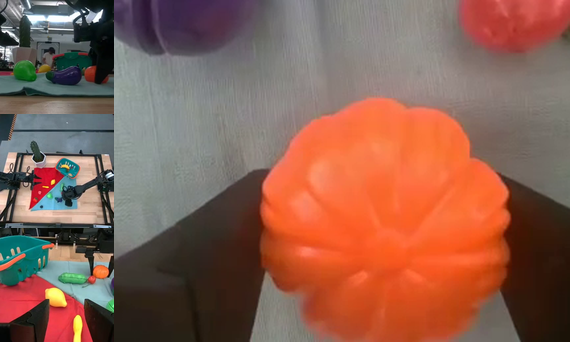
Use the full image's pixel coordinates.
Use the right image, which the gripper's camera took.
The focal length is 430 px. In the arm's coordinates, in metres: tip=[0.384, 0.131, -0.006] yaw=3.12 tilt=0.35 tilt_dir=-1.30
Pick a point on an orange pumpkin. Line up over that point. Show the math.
Orange pumpkin: pixel (381, 223)
Spot straight below the gripper: (385, 198)
Error right in the picture ≈ -0.001 m
Error up in the picture ≈ 0.001 m
Picture right, in the arm's axes = (cos(yaw), sin(yaw)) = (cos(3.12), sin(3.12)) = (-1.000, 0.022)
Picture up, in the arm's axes = (-sin(yaw), cos(yaw)) = (-0.022, -1.000)
Move = error right * picture right + error up * picture up = -0.001 * (-1.000, 0.022) + 0.001 * (-0.022, -1.000) = (0.001, -0.001) m
Goal = tip + move = (0.384, 0.131) + (0.001, -0.001) = (0.385, 0.130) m
Distance to move = sqrt(0.001^2 + (-0.001)^2) = 0.001 m
Lined up to begin with (within 0.02 m)? 0.001 < 0.02, so yes
